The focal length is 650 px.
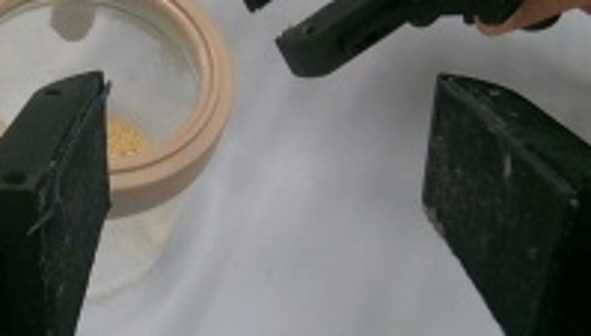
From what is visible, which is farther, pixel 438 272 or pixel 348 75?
pixel 348 75

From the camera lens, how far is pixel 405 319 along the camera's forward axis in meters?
0.270

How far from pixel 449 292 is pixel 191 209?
4.45 inches

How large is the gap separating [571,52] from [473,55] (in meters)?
0.070

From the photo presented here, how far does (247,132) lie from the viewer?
0.287m

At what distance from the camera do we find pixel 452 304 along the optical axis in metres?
0.281

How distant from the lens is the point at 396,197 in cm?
29.8

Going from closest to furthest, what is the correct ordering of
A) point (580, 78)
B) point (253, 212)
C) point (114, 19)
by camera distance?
1. point (114, 19)
2. point (253, 212)
3. point (580, 78)

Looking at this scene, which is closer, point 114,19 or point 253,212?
point 114,19

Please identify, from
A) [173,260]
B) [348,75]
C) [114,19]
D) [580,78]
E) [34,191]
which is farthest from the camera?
[580,78]

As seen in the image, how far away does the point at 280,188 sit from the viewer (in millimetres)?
279

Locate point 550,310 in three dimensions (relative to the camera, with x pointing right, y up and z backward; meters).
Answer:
(0.029, -0.016, -0.080)

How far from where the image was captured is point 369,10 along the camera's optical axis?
0.207 m

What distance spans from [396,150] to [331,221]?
0.054 m

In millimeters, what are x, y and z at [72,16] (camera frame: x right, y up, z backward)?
(-67, 46, -185)

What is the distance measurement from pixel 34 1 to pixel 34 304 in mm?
129

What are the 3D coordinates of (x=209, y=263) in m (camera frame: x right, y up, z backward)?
(-0.034, -0.036, -0.250)

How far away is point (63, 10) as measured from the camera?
0.598 feet

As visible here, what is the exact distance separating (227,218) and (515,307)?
185mm

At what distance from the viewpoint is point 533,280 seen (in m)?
0.082

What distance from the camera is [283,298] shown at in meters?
0.255

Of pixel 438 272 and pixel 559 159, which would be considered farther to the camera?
pixel 438 272

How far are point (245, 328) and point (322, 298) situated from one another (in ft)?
0.114
